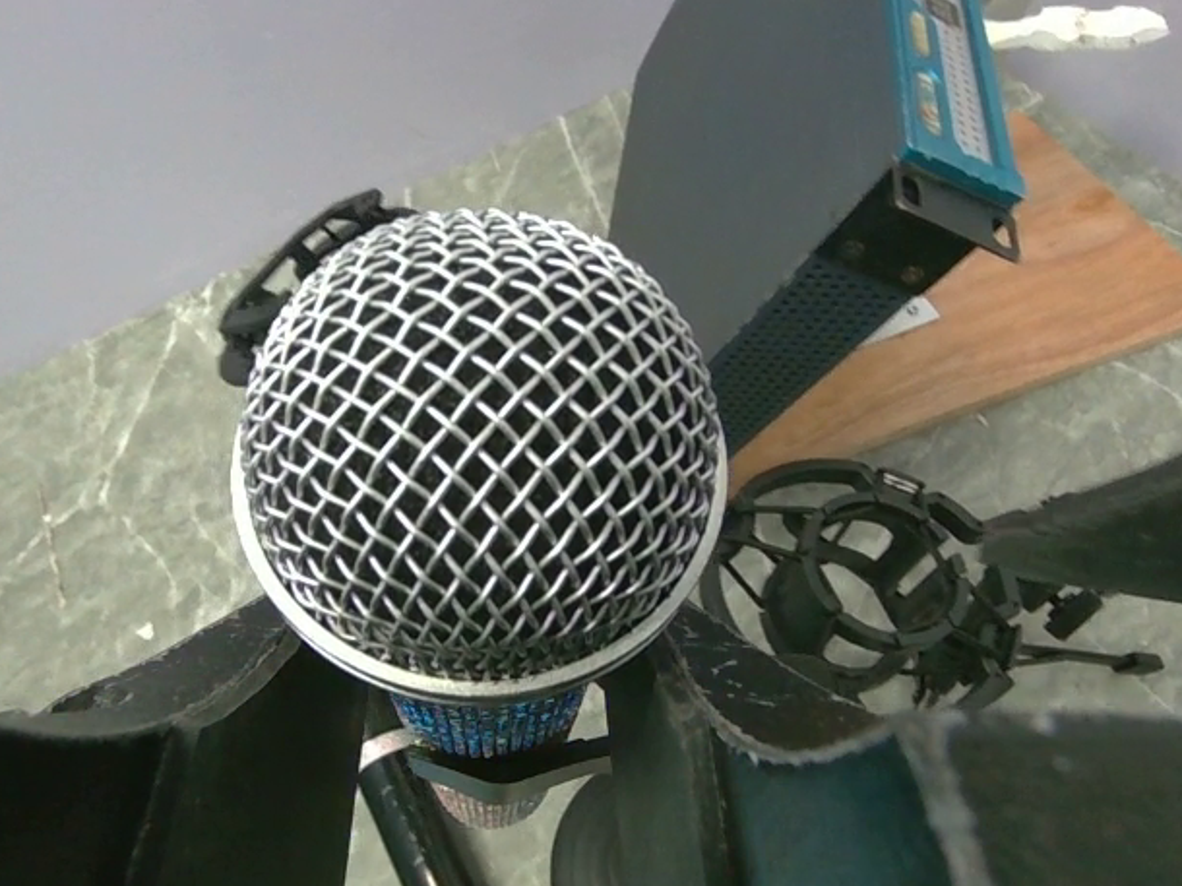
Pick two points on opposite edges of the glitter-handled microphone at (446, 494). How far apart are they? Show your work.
Physical size: about 5.4 cm
Opposite edges: (316, 649), (640, 268)
Apparent size = sqrt((640 - 316)^2 + (649 - 268)^2) = 500 px
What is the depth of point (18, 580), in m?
0.55
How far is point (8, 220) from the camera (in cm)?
56.8
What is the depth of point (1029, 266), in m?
0.56
